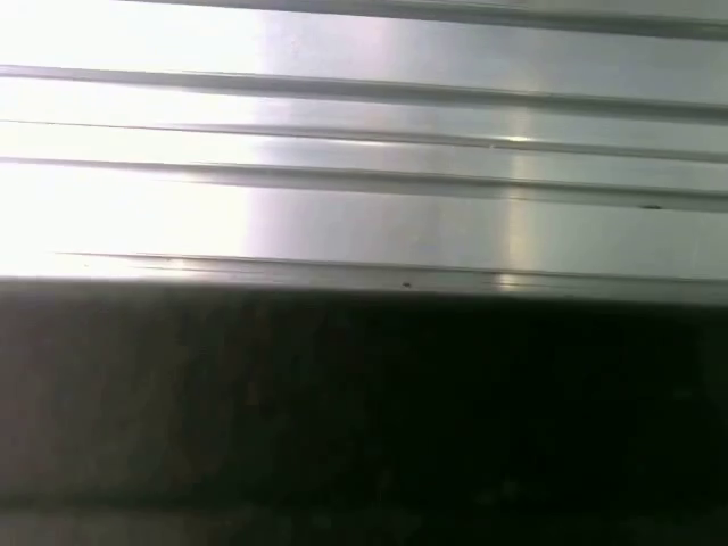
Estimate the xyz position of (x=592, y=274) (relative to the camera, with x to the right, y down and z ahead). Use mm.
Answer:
(97, -1, 190)

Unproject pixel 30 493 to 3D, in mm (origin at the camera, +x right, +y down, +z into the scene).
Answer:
(-116, 75, 156)

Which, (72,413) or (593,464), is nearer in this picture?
(593,464)

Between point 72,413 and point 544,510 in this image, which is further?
point 72,413

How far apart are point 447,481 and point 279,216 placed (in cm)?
12.1

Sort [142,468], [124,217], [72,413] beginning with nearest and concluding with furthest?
1. [142,468]
2. [72,413]
3. [124,217]

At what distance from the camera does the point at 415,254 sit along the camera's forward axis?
19.1 centimetres

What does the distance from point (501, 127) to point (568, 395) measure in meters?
0.117

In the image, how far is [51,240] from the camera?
183mm

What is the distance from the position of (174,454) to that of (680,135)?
0.236m

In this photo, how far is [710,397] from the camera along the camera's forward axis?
0.167 metres

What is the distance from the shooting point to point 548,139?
19.5 cm

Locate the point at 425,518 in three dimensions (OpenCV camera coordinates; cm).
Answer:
(1.8, 6.7, 12.6)

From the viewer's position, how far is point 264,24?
192 millimetres

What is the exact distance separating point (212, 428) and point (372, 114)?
0.453 feet

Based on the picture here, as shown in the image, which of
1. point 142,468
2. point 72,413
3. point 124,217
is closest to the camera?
point 142,468

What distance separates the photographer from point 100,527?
0.472 ft

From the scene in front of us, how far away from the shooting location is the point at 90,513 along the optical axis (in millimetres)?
145

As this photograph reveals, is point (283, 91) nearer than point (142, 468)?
No

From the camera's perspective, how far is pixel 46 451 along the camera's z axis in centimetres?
15.5

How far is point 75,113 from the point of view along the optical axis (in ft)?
0.617

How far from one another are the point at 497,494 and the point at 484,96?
156mm

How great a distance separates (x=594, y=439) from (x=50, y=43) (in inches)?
10.00
